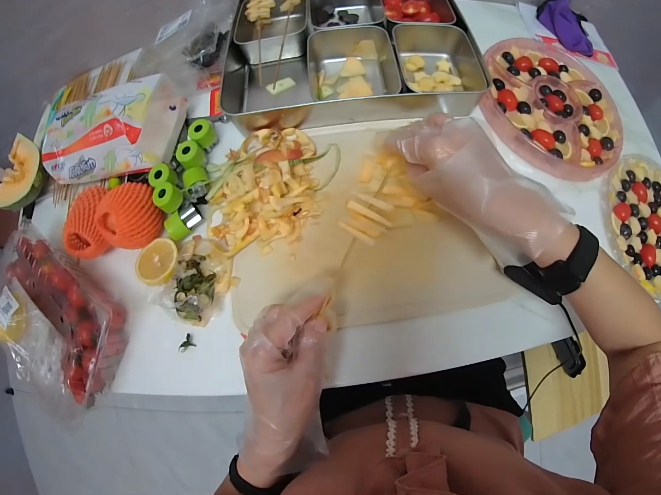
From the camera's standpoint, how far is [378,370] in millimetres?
345

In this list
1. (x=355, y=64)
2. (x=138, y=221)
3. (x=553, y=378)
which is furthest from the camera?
(x=553, y=378)

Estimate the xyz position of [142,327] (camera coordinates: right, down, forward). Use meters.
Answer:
(-0.235, 0.097, 0.361)

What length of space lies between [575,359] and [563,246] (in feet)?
1.77

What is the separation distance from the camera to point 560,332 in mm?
334

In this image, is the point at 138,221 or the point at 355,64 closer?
the point at 138,221

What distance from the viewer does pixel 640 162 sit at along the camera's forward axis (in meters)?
0.35

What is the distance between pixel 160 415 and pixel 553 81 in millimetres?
1328

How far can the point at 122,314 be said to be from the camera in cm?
36.2

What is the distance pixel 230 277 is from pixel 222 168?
13.6 cm

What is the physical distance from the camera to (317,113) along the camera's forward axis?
401 mm

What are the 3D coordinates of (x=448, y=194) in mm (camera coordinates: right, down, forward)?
(100, -46, 273)

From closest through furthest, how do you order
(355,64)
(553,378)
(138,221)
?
(138,221)
(355,64)
(553,378)

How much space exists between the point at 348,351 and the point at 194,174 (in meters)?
0.28

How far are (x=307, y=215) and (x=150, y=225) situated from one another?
7.35 inches

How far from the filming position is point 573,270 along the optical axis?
0.726ft

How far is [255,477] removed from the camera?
0.831 ft

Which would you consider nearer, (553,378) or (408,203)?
(408,203)

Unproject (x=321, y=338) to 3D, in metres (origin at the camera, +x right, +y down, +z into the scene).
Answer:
(-0.009, 0.075, 0.274)

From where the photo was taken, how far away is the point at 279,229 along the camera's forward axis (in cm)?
36.1

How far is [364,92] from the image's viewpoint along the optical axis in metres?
0.40

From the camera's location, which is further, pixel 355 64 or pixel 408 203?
pixel 355 64

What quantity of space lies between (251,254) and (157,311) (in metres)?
0.14
